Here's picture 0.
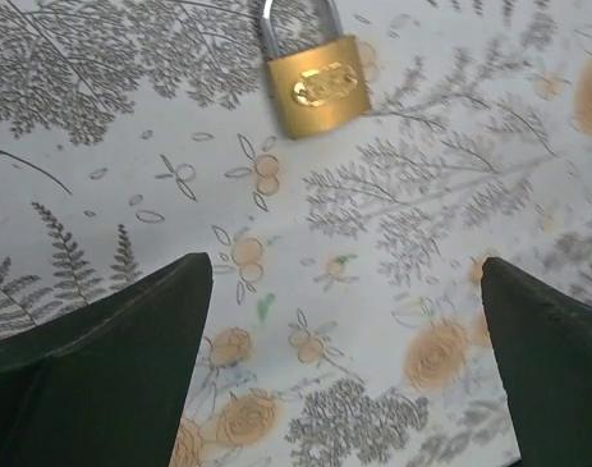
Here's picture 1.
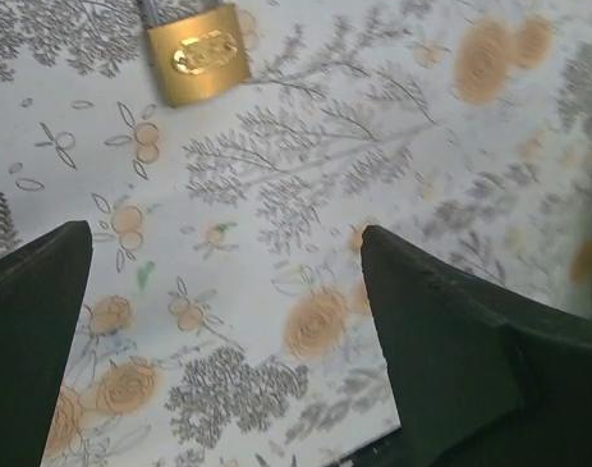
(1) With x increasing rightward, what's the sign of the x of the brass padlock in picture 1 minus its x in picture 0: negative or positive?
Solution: Negative
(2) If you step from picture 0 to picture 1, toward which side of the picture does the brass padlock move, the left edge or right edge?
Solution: Left edge
